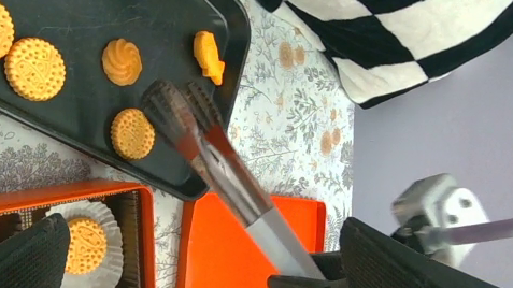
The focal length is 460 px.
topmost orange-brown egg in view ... N
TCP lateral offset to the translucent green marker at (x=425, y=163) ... Translucent green marker not visible
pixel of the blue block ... Not in this picture
